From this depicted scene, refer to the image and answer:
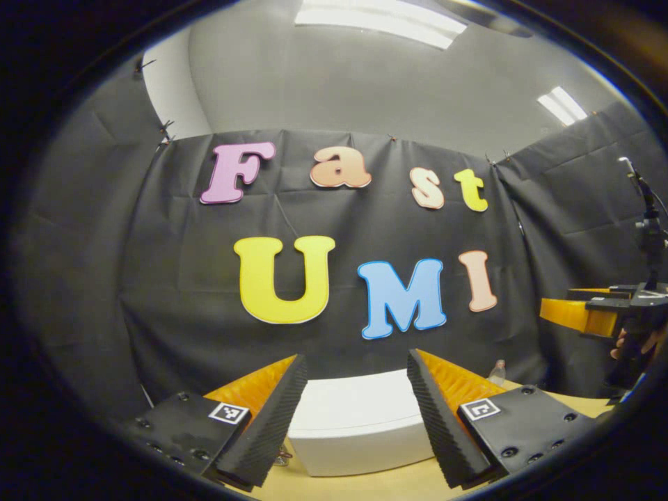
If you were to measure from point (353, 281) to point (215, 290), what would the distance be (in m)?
0.47

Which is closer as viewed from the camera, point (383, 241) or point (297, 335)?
point (297, 335)

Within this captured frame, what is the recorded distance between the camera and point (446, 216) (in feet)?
2.99

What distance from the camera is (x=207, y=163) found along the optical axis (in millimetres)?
773

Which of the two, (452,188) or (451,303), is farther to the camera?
(452,188)

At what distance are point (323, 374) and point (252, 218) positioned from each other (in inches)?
26.09

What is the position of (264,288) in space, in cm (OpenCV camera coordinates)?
(-22.8, 13.7, 68.6)

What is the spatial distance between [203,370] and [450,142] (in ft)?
8.94

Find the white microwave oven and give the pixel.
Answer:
(358,424)

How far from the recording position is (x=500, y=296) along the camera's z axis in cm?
81.0

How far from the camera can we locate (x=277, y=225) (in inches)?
30.39

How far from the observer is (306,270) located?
2.405ft

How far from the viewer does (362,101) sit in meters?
1.61

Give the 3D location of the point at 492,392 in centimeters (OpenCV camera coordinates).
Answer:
(6.3, 6.6, 5.4)

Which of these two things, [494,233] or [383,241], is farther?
[494,233]

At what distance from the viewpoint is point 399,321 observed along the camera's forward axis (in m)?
0.74

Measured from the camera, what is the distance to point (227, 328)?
617 millimetres

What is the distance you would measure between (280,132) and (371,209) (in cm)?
60.5
